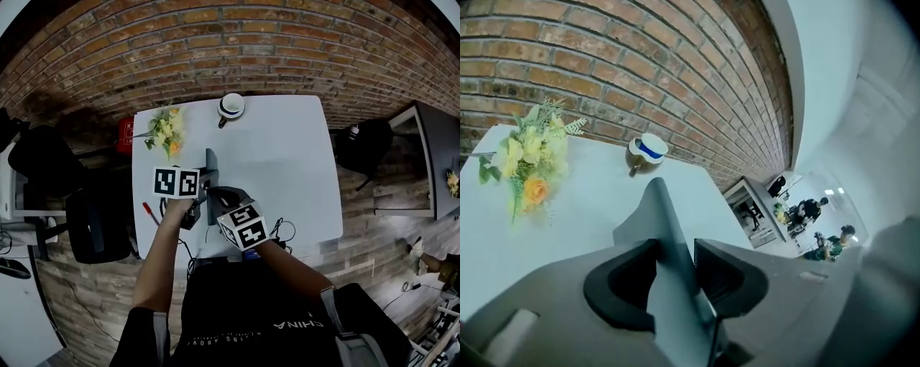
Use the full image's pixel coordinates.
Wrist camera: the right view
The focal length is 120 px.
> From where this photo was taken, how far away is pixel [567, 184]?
16.2 cm.
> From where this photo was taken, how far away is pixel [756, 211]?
265.2 cm.
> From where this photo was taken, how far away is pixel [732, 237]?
41.4 cm.
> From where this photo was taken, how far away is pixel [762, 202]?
122.4 cm.
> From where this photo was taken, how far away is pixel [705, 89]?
40.5 cm.
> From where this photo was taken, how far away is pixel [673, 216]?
10.8 cm.
